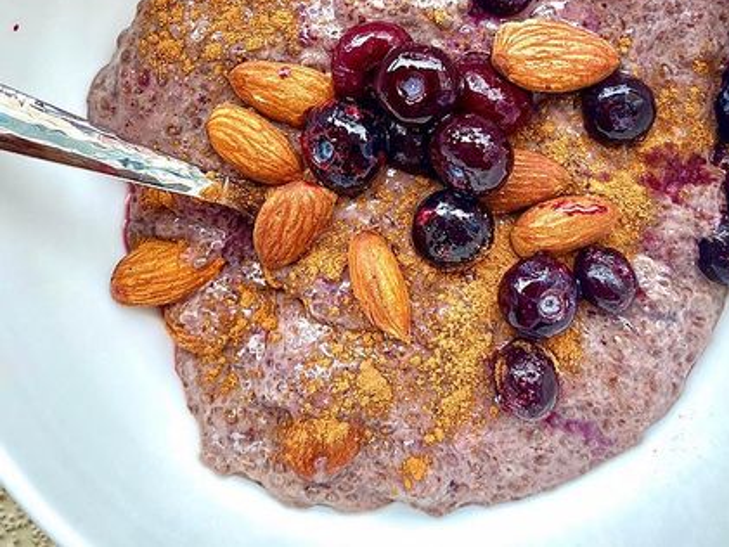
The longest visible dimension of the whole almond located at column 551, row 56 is 2.2 cm.
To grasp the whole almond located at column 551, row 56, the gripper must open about 1.2 cm.
